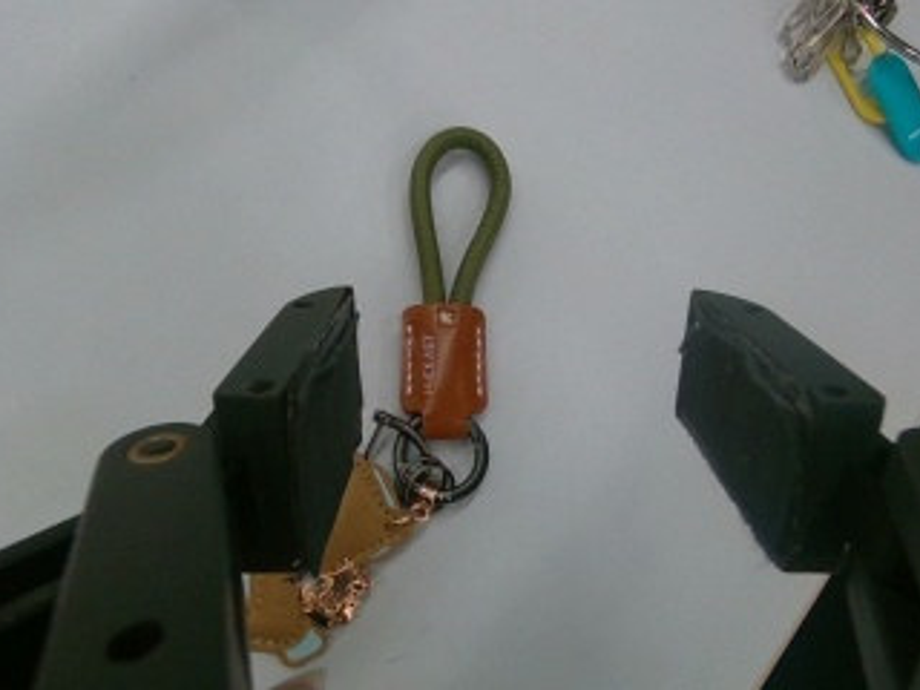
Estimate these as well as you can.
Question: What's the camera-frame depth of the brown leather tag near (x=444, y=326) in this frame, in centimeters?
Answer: The camera is 18.6 cm from the brown leather tag near (x=444, y=326).

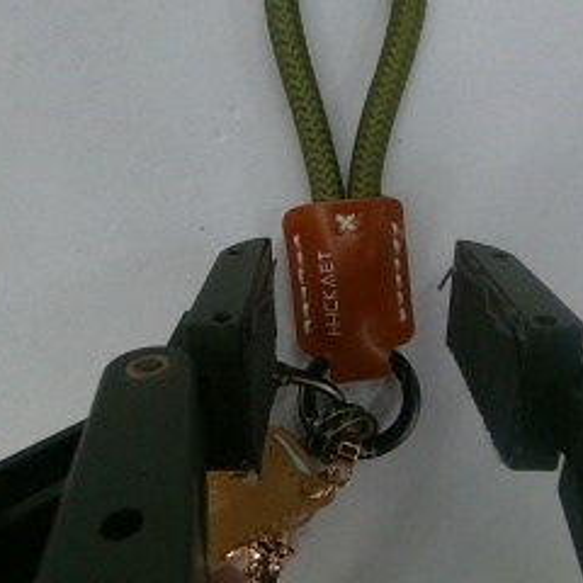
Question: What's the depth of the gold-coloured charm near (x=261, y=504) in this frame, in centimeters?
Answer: The camera is 11.9 cm from the gold-coloured charm near (x=261, y=504).

